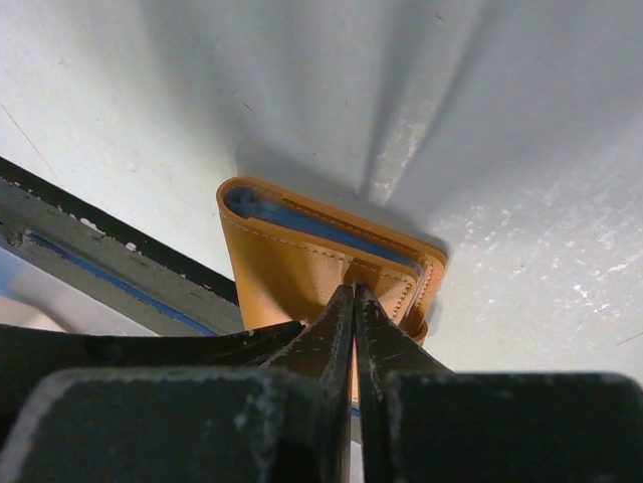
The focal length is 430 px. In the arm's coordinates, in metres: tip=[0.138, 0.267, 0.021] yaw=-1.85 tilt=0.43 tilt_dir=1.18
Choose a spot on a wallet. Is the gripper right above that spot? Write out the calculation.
Wallet: at (306, 249)
Going straight down, the gripper lands at: (369, 266)
Offset right in the picture ≈ -0.016 m
Offset up in the picture ≈ 0.018 m
Picture right, in the arm's axes = (cos(yaw), sin(yaw)) = (cos(-1.85), sin(-1.85)) = (-0.276, -0.961)
Picture up, in the arm's axes = (-sin(yaw), cos(yaw)) = (0.961, -0.276)
Move = offset right × picture right + offset up × picture up = -0.016 × (-0.276, -0.961) + 0.018 × (0.961, -0.276) = (0.022, 0.010) m
New position = tip + move = (0.138, 0.267) + (0.022, 0.010) = (0.160, 0.277) m
Length of the move = √(0.022² + 0.010²) = 0.024 m
Lined up (within 0.02 m)? 0.024 ≥ 0.02, so no
